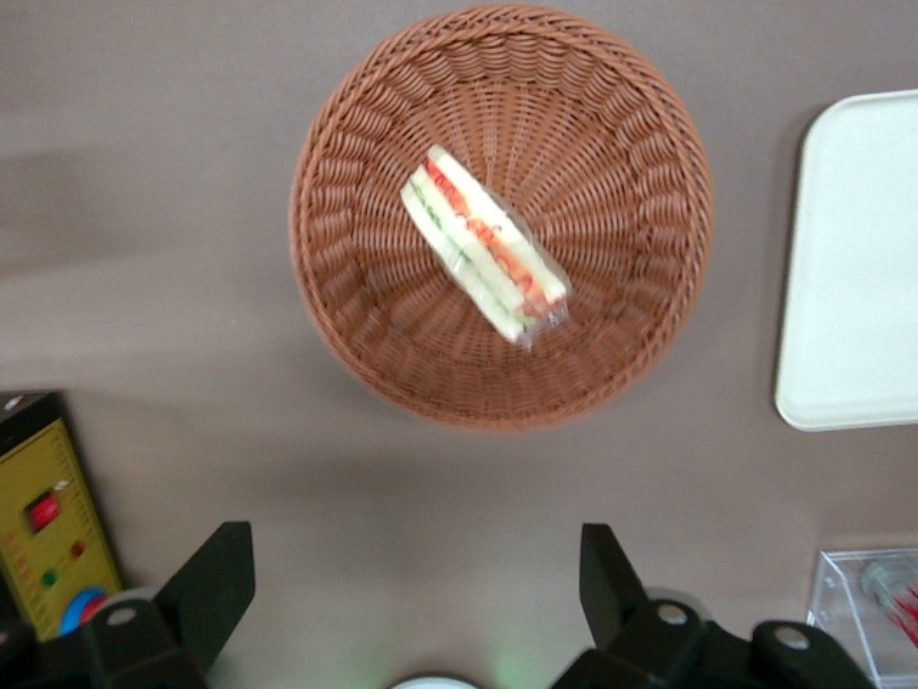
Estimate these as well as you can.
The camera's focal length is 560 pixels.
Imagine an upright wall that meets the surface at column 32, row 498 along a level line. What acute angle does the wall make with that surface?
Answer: 1°
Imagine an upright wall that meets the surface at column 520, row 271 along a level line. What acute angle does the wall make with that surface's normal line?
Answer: 40°
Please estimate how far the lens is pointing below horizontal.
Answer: 70°
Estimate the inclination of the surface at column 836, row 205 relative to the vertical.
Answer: 90°
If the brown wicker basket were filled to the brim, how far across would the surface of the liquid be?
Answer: 27.3 centimeters
